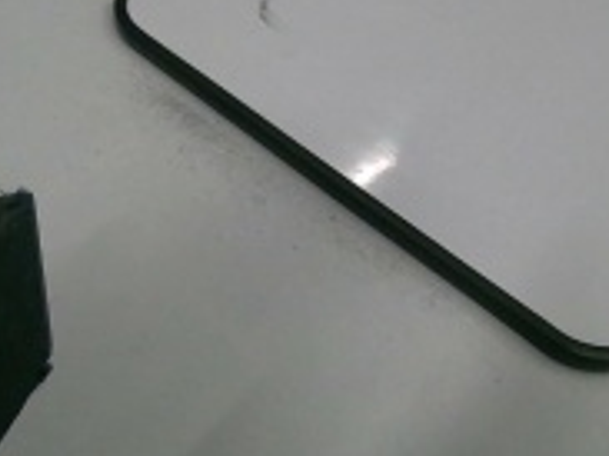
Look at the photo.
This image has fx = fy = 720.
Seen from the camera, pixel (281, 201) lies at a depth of 16.5cm.
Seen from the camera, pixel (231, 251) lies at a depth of 15.7cm.
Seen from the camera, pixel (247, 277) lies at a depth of 15.3cm.
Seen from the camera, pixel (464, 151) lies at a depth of 17.4cm.
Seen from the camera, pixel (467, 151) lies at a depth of 17.4cm.
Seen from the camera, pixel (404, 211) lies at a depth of 16.2cm.
